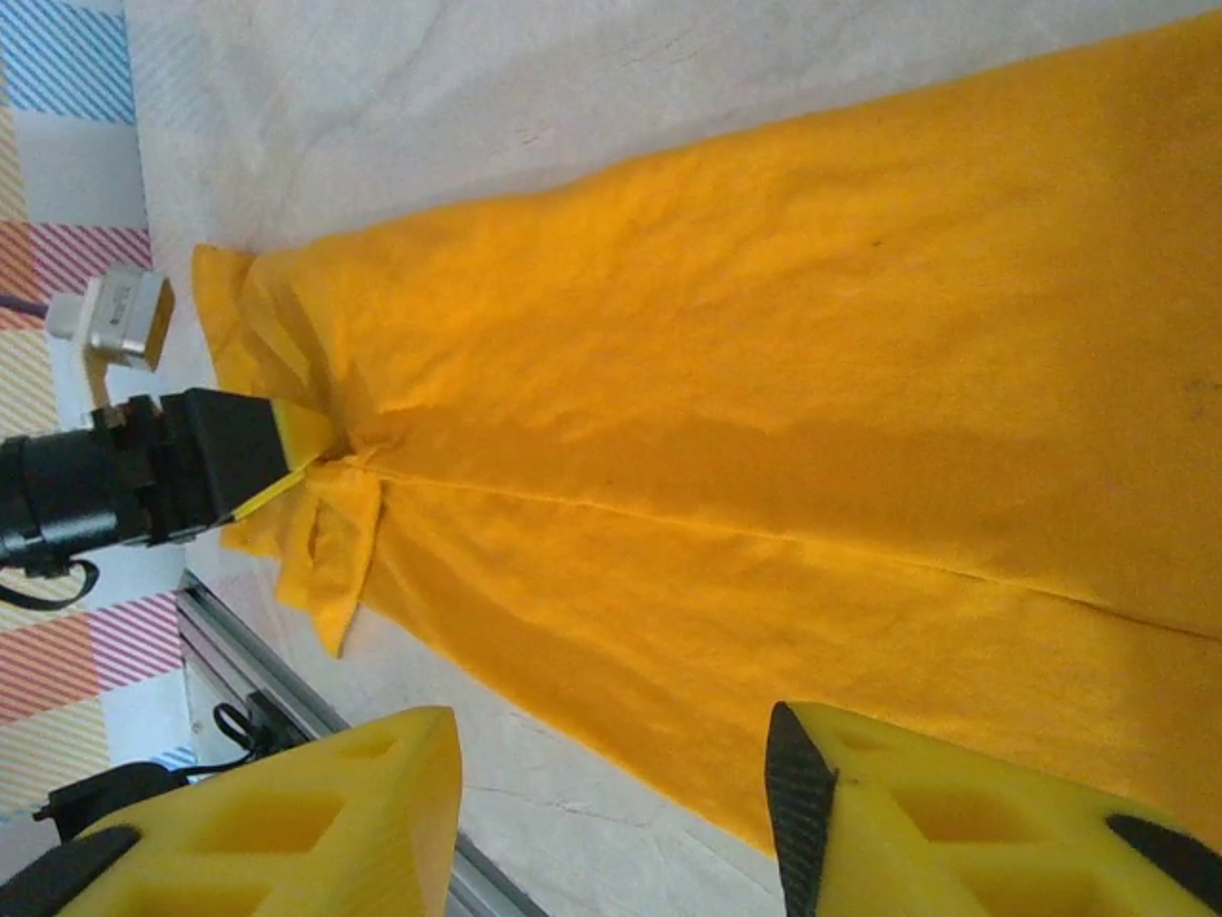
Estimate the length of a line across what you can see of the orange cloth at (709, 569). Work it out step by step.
Real size ≈ 20.9 cm
Edges: (708, 142), (711, 818)
Apparent size = sqrt((711 - 708)^2 + (818 - 142)^2) = 676 px
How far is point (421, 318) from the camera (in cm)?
32.3
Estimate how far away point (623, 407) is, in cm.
25.1
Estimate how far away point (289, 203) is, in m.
0.420
